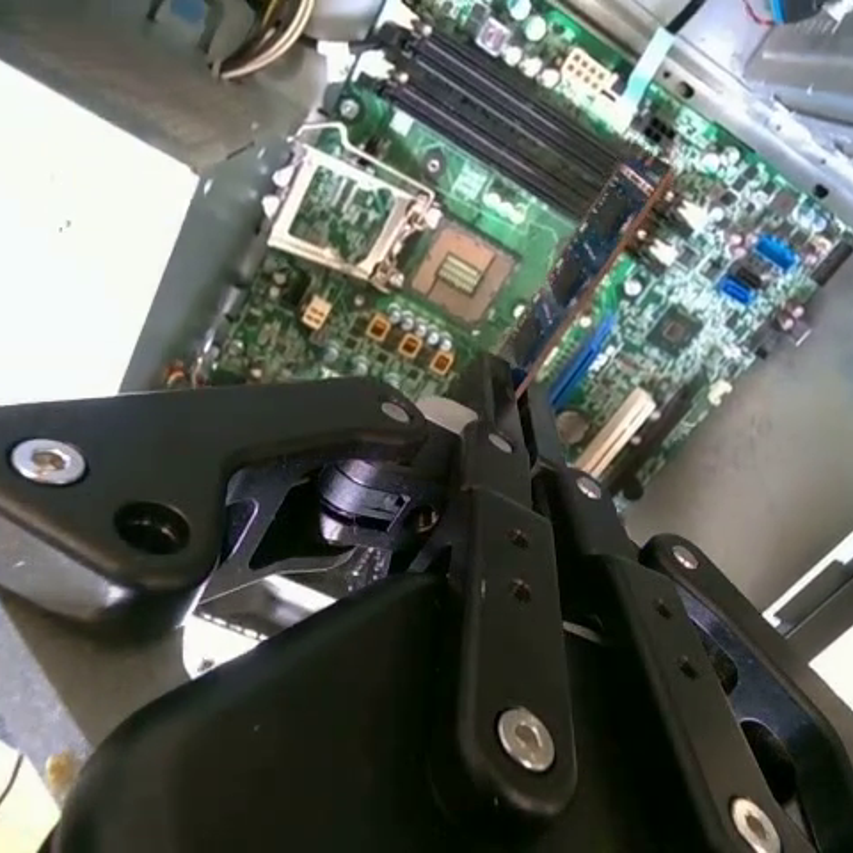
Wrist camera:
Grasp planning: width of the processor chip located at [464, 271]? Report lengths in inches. Approx. 1.5 in.
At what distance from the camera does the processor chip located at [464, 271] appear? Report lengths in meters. Approx. 0.345 m.
